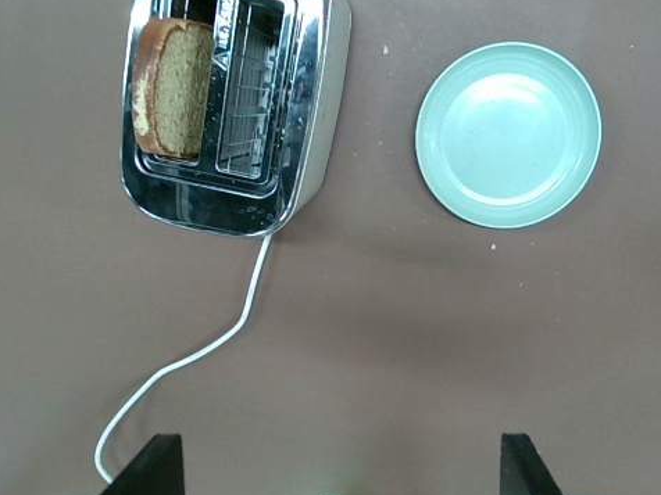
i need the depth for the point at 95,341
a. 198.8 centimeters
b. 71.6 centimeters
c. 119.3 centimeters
b
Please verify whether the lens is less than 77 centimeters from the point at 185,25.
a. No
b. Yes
b
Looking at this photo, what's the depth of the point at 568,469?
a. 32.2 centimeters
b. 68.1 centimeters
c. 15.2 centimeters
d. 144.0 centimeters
b
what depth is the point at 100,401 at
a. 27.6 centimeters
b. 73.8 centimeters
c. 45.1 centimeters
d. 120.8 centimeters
b
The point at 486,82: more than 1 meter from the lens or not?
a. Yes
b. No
b
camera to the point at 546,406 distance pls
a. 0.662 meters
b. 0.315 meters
a
